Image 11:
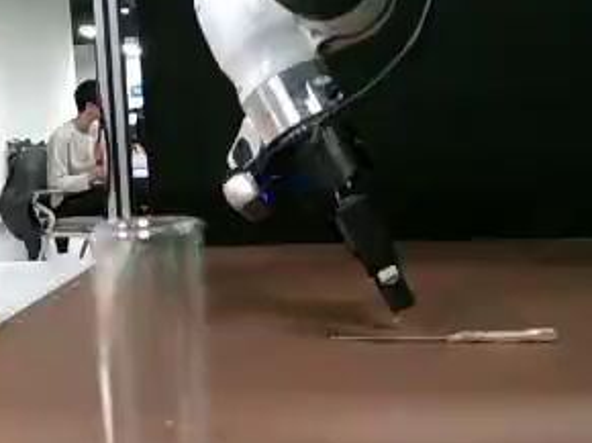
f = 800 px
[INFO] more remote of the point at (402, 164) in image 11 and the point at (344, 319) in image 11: the point at (402, 164) in image 11
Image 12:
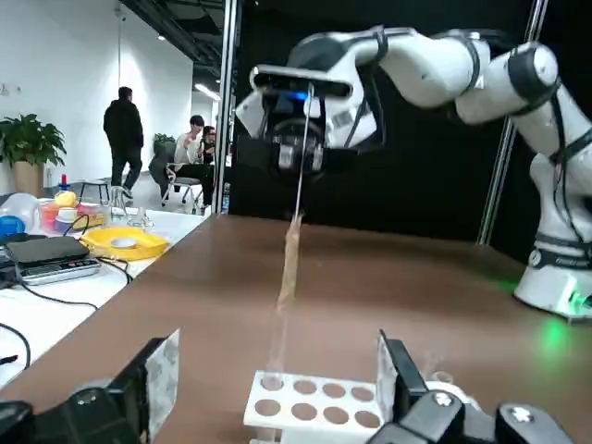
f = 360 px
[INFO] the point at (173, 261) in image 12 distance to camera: 0.9 metres
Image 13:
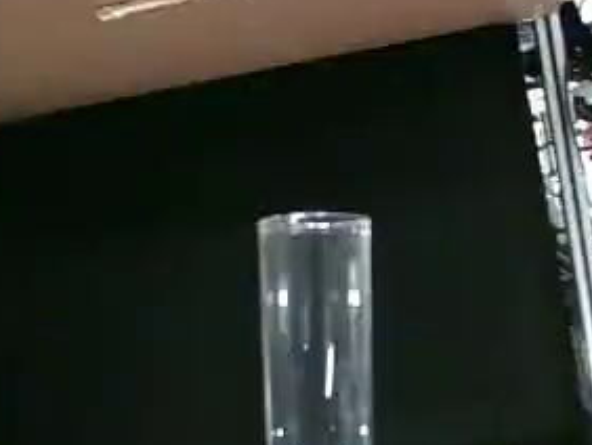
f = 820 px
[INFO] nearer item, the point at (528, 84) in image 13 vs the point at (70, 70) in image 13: the point at (70, 70) in image 13
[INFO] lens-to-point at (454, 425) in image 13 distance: 1.4 metres
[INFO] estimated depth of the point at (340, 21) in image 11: 0.7 metres
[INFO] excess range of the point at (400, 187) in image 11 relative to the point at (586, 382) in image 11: 0.8 metres
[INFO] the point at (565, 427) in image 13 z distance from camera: 1.4 metres
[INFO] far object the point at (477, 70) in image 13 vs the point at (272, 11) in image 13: the point at (477, 70) in image 13
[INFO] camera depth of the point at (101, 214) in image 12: 1.1 metres
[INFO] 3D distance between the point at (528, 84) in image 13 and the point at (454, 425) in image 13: 0.6 metres
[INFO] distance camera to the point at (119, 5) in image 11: 1.3 metres
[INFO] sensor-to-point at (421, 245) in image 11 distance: 1.3 metres
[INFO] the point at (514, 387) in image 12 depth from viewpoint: 0.5 metres
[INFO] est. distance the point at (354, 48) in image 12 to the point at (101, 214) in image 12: 0.9 metres
